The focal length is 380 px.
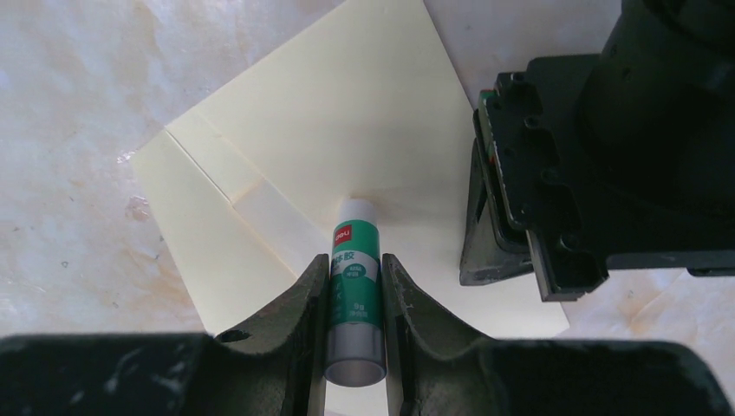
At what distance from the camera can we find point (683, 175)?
86 mm

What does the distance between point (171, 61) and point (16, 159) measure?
7.5 cm

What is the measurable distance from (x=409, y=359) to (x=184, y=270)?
0.14 m

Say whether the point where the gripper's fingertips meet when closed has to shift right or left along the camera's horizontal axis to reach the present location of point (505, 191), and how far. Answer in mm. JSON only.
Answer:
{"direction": "right", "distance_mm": 43}

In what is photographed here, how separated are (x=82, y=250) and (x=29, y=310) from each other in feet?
0.15

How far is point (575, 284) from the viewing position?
9.1 cm

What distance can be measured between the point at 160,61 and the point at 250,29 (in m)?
0.04

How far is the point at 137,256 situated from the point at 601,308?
0.26 metres

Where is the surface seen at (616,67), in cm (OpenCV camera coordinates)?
(6.0, -3.4, 8.9)

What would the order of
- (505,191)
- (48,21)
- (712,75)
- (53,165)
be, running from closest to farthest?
(712,75) < (505,191) < (48,21) < (53,165)

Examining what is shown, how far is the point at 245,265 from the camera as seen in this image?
180 mm

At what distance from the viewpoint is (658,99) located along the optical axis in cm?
8.0

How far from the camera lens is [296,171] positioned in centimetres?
16.3

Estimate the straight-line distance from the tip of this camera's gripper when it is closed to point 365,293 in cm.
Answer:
2.3

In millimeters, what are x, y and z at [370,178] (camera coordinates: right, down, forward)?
(1, -14, 169)

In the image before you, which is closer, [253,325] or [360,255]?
[253,325]

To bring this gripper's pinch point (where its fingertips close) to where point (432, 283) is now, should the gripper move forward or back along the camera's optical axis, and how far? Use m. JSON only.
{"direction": "forward", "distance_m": 0.052}

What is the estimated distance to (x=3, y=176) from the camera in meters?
0.15

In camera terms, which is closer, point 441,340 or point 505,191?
point 441,340

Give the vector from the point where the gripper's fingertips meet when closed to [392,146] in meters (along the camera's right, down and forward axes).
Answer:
(0.015, -0.049, 0.015)

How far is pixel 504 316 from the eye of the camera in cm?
21.9

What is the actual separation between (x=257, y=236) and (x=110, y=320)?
0.290 feet

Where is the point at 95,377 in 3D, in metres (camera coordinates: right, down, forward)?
(-0.023, 0.014, 0.031)

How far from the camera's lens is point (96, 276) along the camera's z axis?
173mm

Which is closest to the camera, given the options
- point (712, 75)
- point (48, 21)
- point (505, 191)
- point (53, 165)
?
point (712, 75)

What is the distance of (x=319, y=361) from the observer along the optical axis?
0.10 metres

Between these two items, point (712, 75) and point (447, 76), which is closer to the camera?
point (712, 75)
